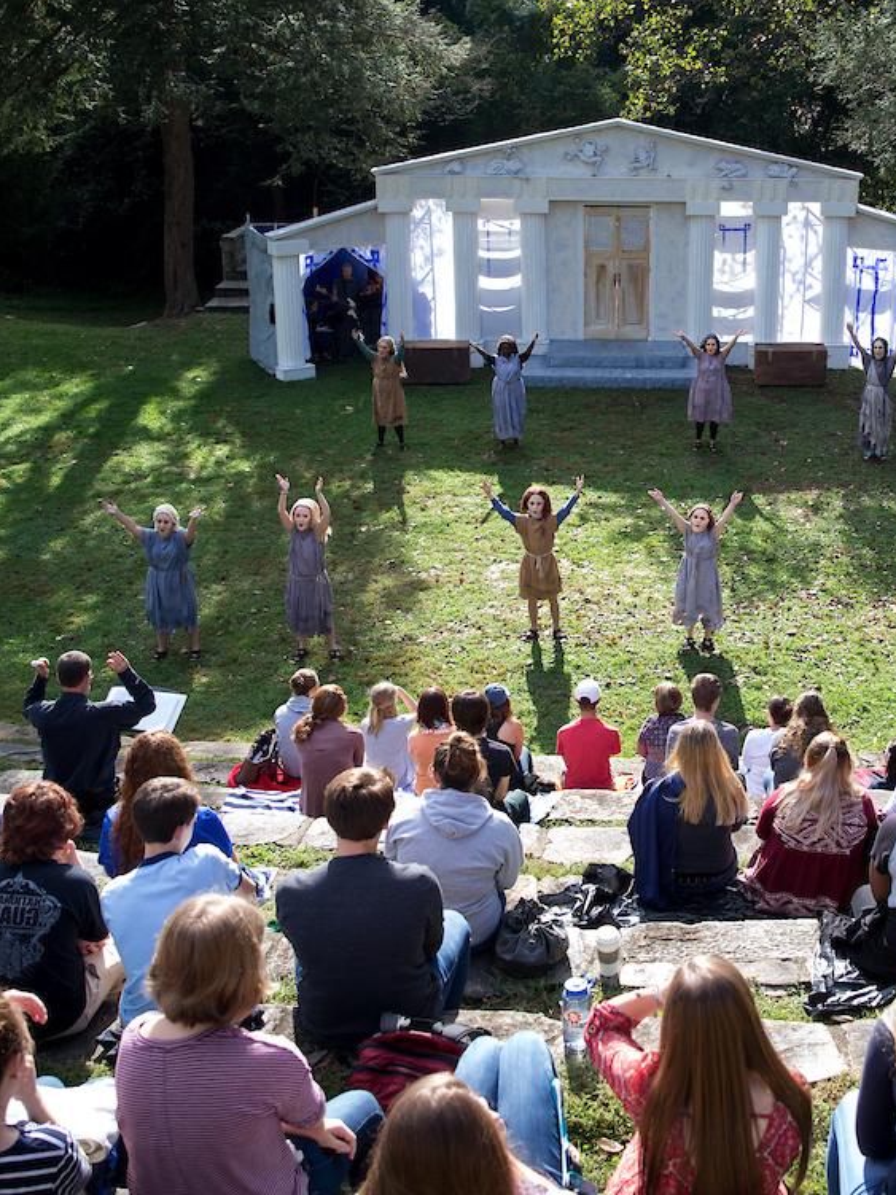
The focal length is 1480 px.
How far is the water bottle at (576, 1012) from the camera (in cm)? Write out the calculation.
Endpoints: (577, 976), (572, 1058)
True size ≈ 32.2 cm
Size in the image = √((577 − 572)² + (1058 − 976)²) = 82 px
Depth = focal length × true size / size in the image = 1480 × 32.2 / 82 = 581.2 cm
